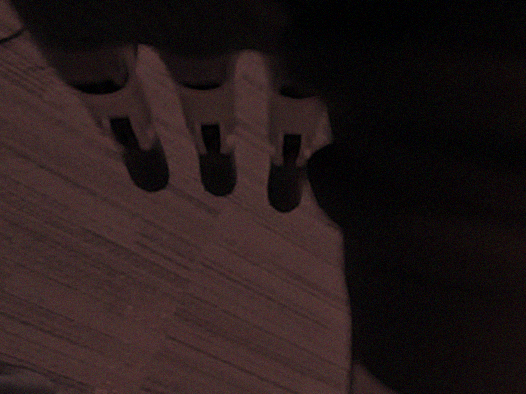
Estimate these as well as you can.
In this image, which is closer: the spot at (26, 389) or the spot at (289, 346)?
the spot at (26, 389)

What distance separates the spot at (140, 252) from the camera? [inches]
21.8 inches

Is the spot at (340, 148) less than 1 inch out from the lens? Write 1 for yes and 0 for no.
0

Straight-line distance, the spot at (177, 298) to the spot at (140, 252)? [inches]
2.7 inches

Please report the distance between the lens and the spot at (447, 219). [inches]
2.2 inches

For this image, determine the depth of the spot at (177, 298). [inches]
22.0 inches

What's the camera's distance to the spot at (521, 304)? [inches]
2.3 inches

